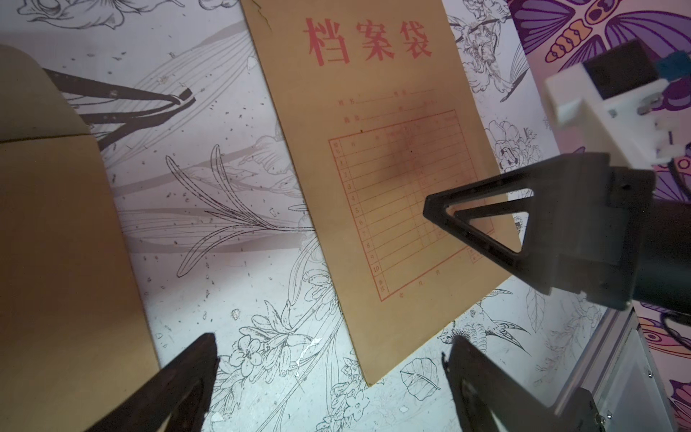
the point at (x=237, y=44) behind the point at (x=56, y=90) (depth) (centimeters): 6.6
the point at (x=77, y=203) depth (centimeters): 13.3
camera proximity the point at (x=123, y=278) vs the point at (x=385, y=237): point at (x=123, y=278)
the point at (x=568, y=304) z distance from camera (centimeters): 33.6
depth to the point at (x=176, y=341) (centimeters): 14.8
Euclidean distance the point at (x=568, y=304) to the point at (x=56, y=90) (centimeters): 53.8
